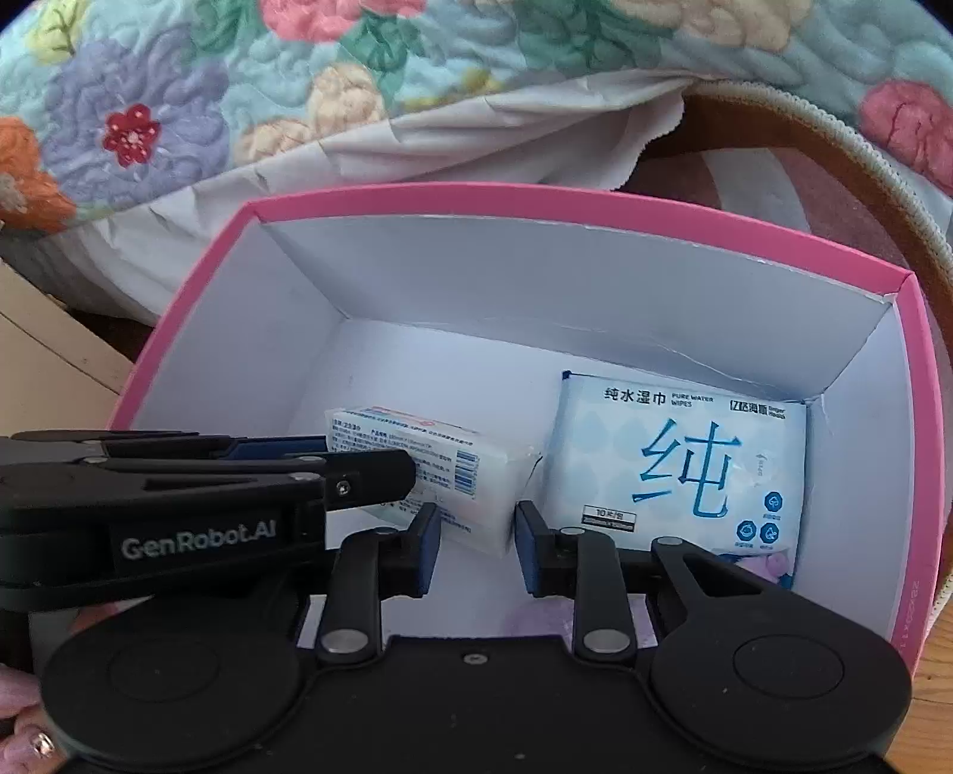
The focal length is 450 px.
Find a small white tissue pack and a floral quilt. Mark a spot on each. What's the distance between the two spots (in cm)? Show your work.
Small white tissue pack: pixel (429, 453), depth ≈ 14.3 cm
Floral quilt: pixel (298, 90), depth ≈ 18.2 cm
Difference in the image plane ≈ 20.6 cm
Depth difference = 18.2 - 14.3 = 3.9 cm
Total distance = sqrt(difference in the image plane^2 + depth difference^2) = sqrt(20.6^2 + 3.9^2) = 21.0 cm
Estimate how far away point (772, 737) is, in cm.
3.2
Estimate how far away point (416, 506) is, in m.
0.15
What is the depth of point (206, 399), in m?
0.20
